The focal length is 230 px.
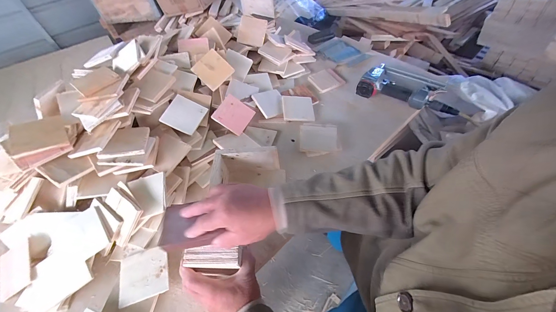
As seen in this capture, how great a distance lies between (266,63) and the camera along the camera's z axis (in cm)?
82.3

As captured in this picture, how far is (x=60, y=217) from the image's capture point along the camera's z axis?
51.2 centimetres

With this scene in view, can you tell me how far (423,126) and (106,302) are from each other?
140.1cm

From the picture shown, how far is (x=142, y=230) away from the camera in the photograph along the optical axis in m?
0.518

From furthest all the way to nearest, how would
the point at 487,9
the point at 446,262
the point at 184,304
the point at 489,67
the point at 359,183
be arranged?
1. the point at 487,9
2. the point at 489,67
3. the point at 184,304
4. the point at 359,183
5. the point at 446,262

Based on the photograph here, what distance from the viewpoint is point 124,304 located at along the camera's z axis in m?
0.439

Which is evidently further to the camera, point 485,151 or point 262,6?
point 262,6

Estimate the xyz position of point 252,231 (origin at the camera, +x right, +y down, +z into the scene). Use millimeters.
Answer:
(-38, 111, 345)

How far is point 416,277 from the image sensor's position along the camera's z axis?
28.3 centimetres

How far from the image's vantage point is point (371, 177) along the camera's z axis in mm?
362

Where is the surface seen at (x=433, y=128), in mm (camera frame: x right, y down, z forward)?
(804, -143, 1210)

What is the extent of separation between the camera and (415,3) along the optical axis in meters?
1.701

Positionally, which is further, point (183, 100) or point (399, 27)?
point (399, 27)

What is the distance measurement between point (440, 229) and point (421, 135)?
110.6 cm

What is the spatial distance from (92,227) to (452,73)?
74.08 inches

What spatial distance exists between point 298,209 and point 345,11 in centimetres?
144.8

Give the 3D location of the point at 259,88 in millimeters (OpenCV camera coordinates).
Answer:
(-59, -216, 751)

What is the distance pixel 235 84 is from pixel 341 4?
1233mm

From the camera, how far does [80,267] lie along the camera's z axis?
1.536 feet

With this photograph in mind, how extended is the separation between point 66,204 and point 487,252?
74.8 centimetres

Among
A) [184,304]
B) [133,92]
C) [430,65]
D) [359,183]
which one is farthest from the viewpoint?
[430,65]

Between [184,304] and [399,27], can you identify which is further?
[399,27]

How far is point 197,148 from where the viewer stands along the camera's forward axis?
62.3 centimetres
